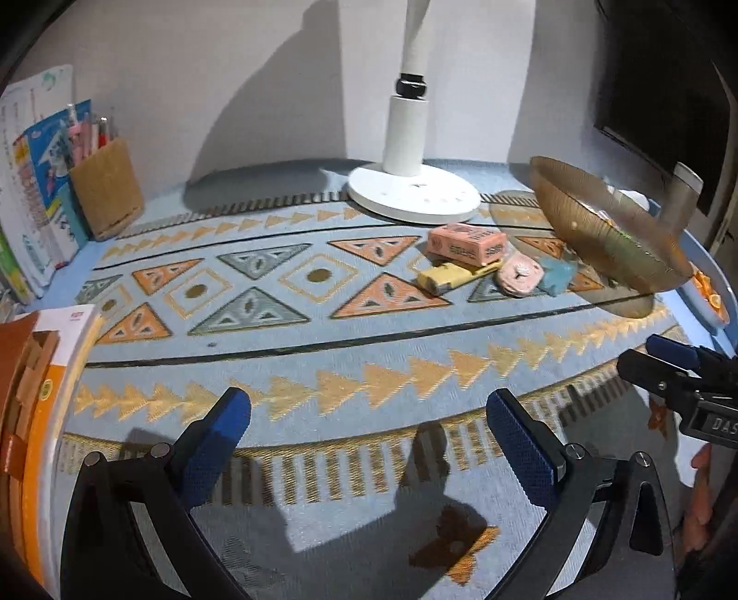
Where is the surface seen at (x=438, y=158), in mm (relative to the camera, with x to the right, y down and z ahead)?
(112, -229, 382)

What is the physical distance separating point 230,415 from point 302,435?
0.165 feet

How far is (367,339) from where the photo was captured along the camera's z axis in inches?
6.74

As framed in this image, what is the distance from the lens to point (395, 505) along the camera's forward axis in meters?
0.11

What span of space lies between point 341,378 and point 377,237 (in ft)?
0.47

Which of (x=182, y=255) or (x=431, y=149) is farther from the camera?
(x=431, y=149)

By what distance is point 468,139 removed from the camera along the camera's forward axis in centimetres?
36.2

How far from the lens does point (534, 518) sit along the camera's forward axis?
9.4 cm

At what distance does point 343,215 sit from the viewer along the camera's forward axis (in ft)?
0.90

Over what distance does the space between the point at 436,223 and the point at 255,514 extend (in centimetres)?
26.9

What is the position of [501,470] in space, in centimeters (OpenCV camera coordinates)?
(6.9, 8.3, 11.5)

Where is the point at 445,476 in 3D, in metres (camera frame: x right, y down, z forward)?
(0.038, 0.081, 0.115)

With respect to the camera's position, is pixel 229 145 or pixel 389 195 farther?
pixel 229 145

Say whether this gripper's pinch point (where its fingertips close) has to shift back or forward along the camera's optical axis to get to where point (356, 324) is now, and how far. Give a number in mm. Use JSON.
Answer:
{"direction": "forward", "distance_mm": 48}

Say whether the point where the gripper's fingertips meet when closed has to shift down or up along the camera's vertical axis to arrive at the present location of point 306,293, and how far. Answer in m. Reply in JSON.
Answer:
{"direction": "up", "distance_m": 0.045}

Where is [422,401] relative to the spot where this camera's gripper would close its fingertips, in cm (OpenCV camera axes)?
(3.0, 1.5, 1.3)

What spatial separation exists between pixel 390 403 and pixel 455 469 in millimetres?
49

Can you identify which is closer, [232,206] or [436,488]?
[436,488]

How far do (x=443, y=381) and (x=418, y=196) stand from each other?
20.4 cm

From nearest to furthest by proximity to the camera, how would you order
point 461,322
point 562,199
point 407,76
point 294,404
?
point 294,404
point 461,322
point 562,199
point 407,76

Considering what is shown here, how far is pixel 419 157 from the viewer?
30.8 centimetres

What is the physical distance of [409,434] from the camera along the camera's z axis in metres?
0.13

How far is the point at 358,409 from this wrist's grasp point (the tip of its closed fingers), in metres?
0.02

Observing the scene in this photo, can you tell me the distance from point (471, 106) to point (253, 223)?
34.7cm

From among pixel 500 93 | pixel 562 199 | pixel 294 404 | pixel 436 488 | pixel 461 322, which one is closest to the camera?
pixel 436 488

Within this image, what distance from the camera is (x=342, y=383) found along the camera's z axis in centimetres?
15.0

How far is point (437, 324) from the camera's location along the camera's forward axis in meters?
0.18
